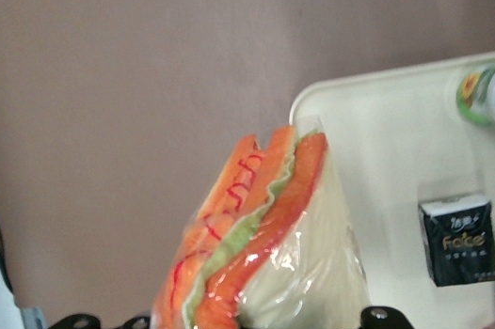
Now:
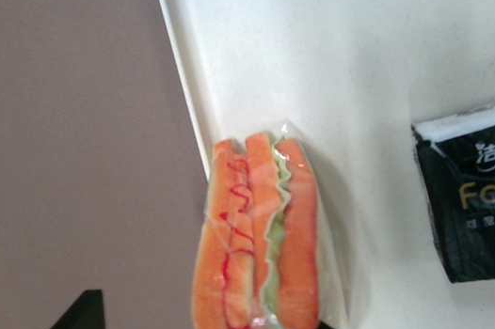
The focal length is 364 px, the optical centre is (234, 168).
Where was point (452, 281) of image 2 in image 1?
[437, 286]
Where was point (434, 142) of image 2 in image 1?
[432, 216]
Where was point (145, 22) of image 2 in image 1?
[271, 132]
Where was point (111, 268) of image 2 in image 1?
hidden
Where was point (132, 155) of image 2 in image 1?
hidden
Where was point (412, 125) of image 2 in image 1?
[419, 205]
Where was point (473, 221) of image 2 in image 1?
[449, 255]
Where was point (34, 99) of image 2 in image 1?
[184, 167]
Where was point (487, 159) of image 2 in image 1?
[456, 226]
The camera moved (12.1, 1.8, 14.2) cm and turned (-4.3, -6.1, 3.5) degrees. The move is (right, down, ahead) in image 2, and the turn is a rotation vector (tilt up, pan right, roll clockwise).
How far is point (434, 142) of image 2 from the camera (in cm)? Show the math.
In image 1: (432, 216)
Lens distortion: small
With the camera's turn undone = (432, 216) rotated by (4.3, 6.1, -3.5) degrees = (486, 177)
Shift in x = 486 - 434 = 52 px
Pixels from centre = 486 - 234 = 252 px
Depth = (focal length · move right - pixels from centre · move ahead) / shift = (364 · 12.1 - 252 · 14.2) / 52 = (4404.4 - 3578.4) / 52 = 826 / 52 = 15.9 cm
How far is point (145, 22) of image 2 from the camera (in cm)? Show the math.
In image 1: (271, 132)
Lens distortion: small
With the camera's turn undone = (271, 132) rotated by (4.3, 6.1, -3.5) degrees = (308, 100)
Shift in x = 308 - 145 = 163 px
Pixels from centre = 308 - 234 = 74 px
Depth = (focal length · move right - pixels from centre · move ahead) / shift = (364 · 12.1 - 74 · 14.2) / 163 = (4404.4 - 1050.8) / 163 = 3353.6 / 163 = 20.6 cm
